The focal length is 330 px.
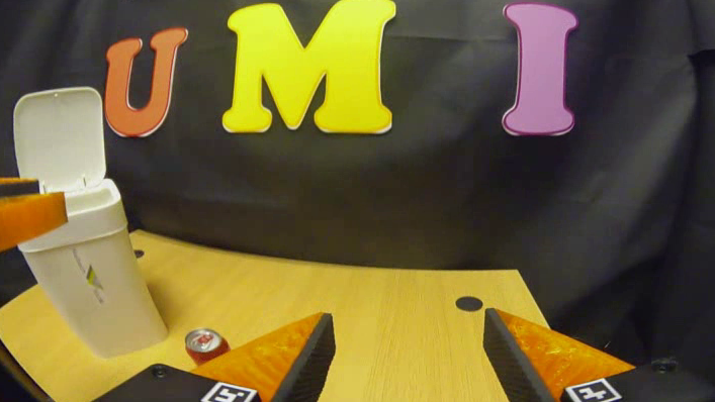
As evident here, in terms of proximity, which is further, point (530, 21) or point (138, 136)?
point (138, 136)

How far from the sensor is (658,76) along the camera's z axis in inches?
16.49

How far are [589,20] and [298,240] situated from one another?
838 millimetres

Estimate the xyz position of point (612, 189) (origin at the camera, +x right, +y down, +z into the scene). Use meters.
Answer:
(0.528, -0.015, 0.524)

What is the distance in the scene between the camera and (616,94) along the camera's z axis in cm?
46.2

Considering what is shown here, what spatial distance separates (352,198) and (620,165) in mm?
573

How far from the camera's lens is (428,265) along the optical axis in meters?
0.70

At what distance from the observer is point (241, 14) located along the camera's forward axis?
21.85 inches

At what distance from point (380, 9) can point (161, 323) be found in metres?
0.76

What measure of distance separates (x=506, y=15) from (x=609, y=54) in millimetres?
242

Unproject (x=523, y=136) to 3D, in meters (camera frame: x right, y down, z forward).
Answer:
(0.308, -0.134, 0.536)

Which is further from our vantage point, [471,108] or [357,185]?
[357,185]

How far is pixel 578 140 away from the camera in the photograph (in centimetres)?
51.3

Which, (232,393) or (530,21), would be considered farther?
(530,21)

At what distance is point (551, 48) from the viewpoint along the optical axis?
0.46 m

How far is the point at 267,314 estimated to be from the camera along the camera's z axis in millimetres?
557

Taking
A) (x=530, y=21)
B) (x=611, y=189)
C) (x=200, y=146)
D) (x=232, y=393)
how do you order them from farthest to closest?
(x=200, y=146)
(x=611, y=189)
(x=530, y=21)
(x=232, y=393)

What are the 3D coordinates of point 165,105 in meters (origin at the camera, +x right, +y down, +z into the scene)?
(-0.471, -0.239, 0.643)

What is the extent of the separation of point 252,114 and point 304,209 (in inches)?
9.81

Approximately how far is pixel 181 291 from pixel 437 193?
592 mm

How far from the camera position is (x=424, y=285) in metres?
0.66

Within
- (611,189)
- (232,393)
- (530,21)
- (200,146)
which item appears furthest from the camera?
(200,146)

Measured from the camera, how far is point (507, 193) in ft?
1.94
